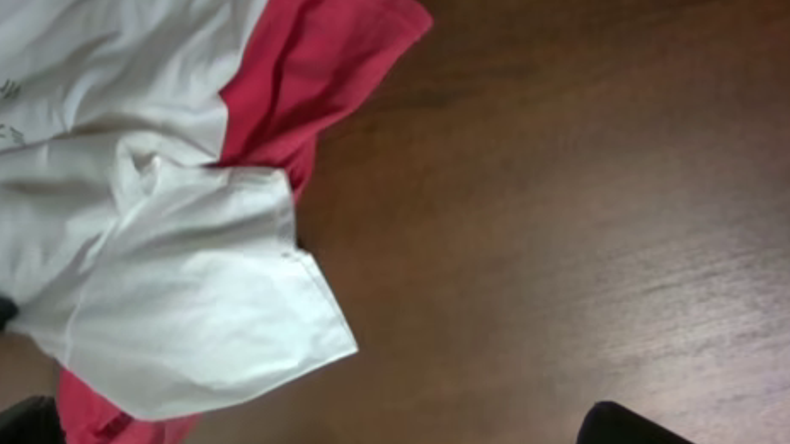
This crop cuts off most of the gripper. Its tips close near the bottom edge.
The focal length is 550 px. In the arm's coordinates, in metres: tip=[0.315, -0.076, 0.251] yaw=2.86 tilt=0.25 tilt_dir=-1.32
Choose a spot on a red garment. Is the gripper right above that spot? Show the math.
Red garment: pixel (343, 24)
Spot straight below the gripper: (376, 194)
Gap right in the image ≈ -0.022 m
Gap up in the image ≈ 0.102 m
Image right, in the arm's axes = (cos(yaw), sin(yaw)) = (cos(2.86), sin(2.86)) = (-0.961, 0.278)
Image up, in the arm's axes = (-sin(yaw), cos(yaw)) = (-0.278, -0.961)
Move = gap right × image right + gap up × image up = -0.022 × (-0.961, 0.278) + 0.102 × (-0.278, -0.961) = (-0.007, -0.104) m
Goal = tip + move = (0.315, -0.076) + (-0.007, -0.104) = (0.308, -0.180) m
Distance to move = √((-0.007)² + (-0.104)²) = 0.104 m
Lined up (within 0.02 m)? 0.104 ≥ 0.02, so no
